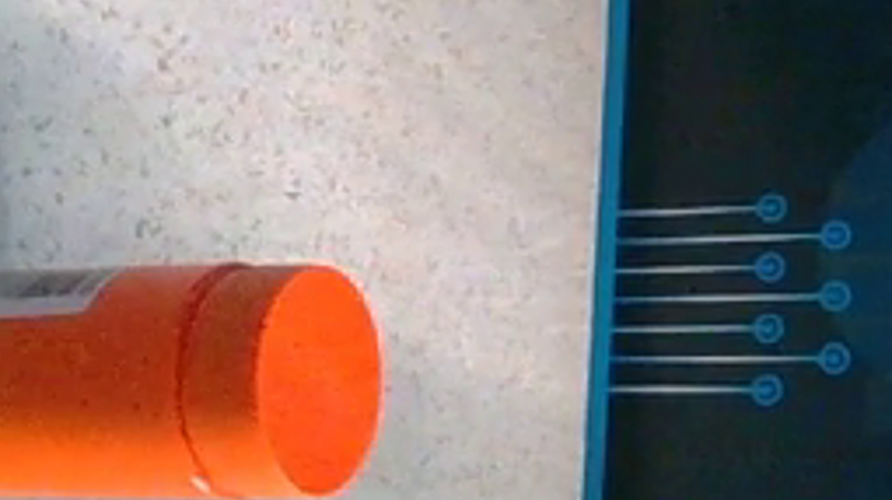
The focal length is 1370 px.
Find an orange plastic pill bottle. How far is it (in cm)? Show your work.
Pixel: (117, 379)
Opposite edges: (120, 270), (120, 498)
Size in the image = 498 - 270 = 228 px
Real size: about 5.0 cm
Depth = focal length * real size / size in the image = 1370 * 5.0 / 228 = 30.0 cm
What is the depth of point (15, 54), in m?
0.36
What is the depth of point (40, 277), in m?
0.31
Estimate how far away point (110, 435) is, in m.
0.28
